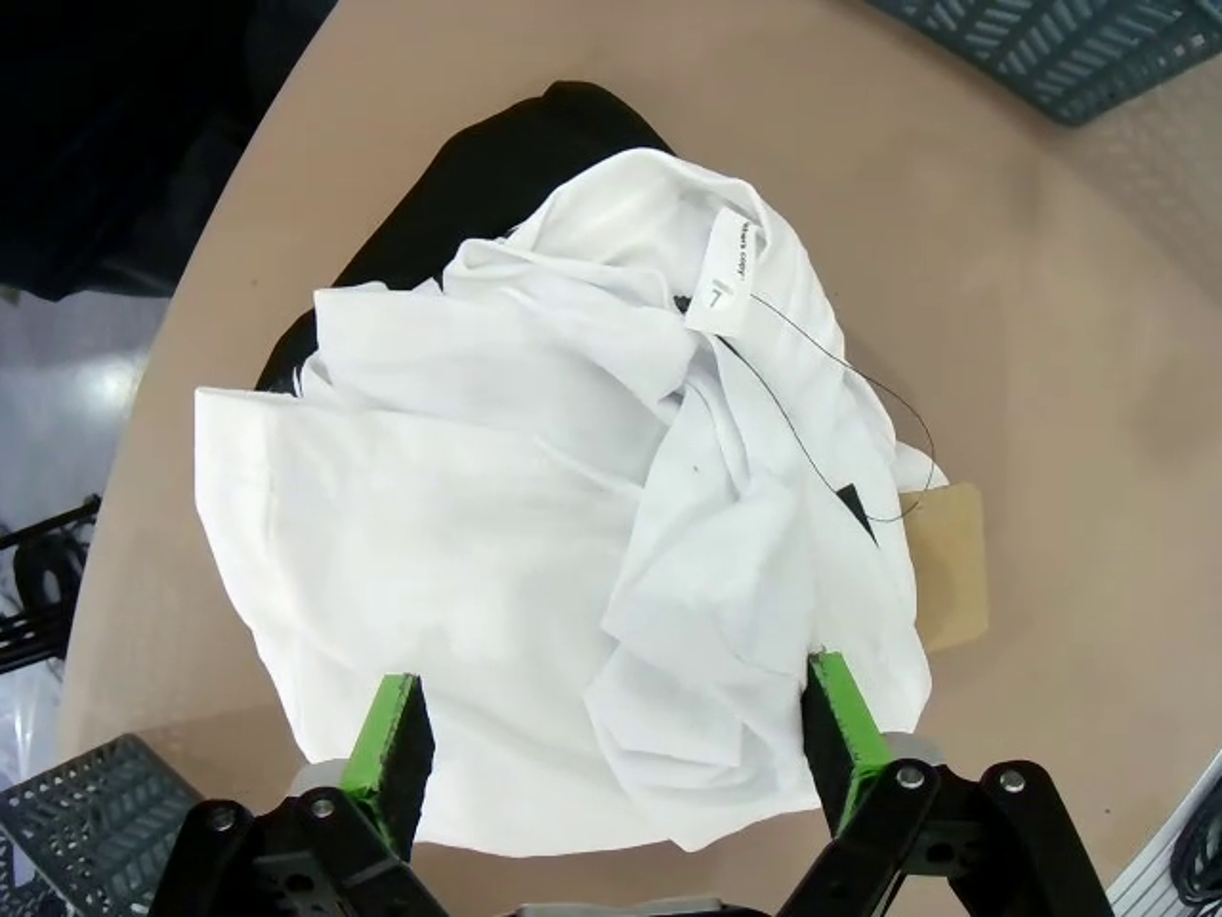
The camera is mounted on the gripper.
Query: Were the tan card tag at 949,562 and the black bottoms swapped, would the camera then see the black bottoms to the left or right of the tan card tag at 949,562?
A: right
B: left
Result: A
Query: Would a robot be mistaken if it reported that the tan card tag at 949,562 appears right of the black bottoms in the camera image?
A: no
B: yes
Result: A
